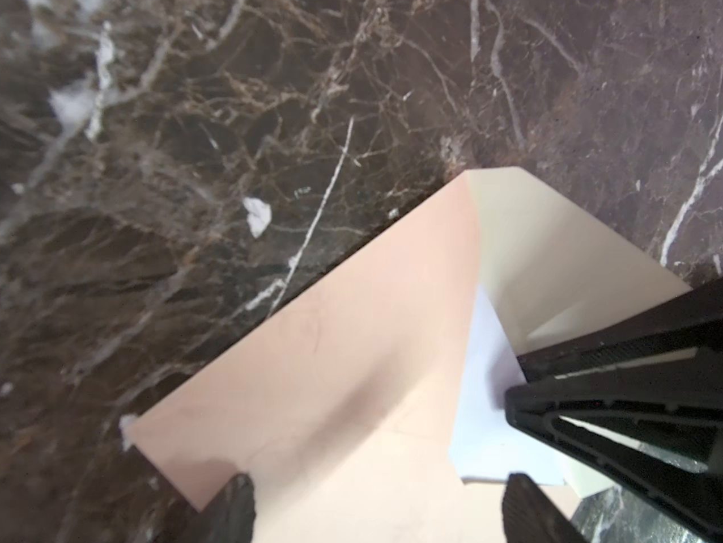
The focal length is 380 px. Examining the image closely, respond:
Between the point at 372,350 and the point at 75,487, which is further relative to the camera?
the point at 372,350

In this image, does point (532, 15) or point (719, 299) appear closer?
point (719, 299)

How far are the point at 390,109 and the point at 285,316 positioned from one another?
0.202ft

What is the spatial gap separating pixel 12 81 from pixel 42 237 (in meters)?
0.026

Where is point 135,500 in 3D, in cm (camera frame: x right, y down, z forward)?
(-5.0, 4.8, 8.7)

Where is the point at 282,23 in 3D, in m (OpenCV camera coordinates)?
(-0.019, -0.055, 0.093)

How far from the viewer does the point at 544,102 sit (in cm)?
14.0

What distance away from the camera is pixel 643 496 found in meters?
0.114

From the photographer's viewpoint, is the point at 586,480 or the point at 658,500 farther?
the point at 586,480

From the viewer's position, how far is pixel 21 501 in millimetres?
77

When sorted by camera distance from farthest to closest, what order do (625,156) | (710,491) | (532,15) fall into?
(625,156) → (532,15) → (710,491)

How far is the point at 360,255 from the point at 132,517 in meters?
0.078

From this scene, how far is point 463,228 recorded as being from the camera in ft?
0.409

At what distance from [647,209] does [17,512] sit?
24.8cm

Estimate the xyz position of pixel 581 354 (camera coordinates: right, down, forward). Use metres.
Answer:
(0.074, 0.026, 0.125)

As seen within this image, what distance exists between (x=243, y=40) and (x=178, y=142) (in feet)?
0.089

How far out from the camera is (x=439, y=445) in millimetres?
127

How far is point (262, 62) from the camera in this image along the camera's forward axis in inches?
3.59

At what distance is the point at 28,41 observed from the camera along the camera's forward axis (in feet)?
0.236

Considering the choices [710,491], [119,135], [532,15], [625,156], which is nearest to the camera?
[119,135]

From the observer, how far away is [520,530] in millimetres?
82

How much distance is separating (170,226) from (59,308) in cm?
2.5

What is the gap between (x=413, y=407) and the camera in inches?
4.73
